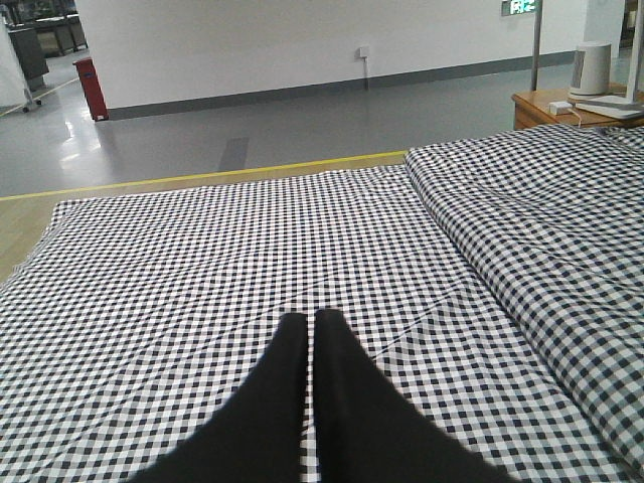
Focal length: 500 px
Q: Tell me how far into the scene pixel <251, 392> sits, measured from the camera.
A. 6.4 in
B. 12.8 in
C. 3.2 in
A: C. 3.2 in
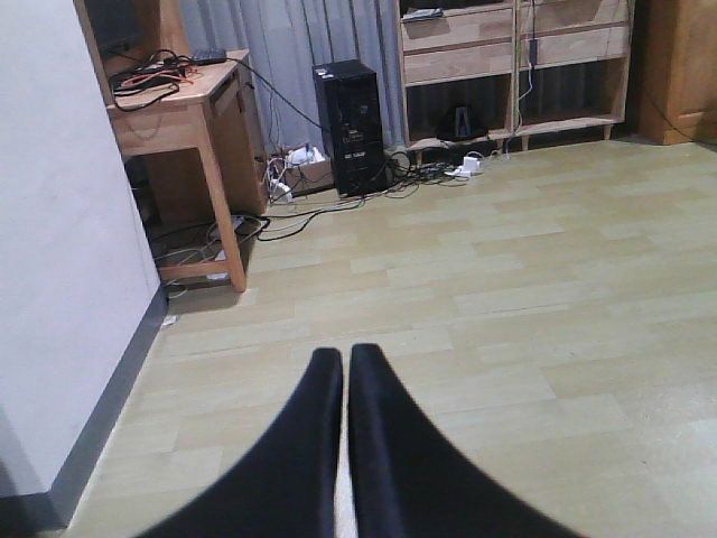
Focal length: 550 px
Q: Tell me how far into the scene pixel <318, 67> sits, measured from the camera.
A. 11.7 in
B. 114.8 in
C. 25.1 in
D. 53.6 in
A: B. 114.8 in
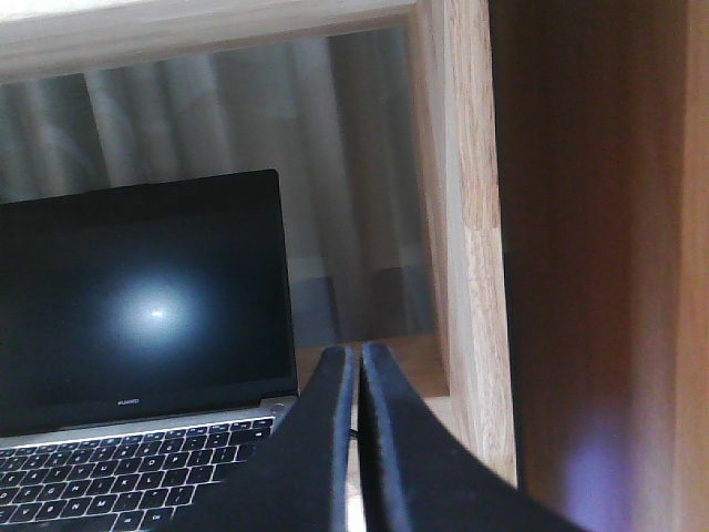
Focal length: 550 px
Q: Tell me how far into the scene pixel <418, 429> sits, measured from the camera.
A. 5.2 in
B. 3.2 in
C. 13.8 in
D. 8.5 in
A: B. 3.2 in
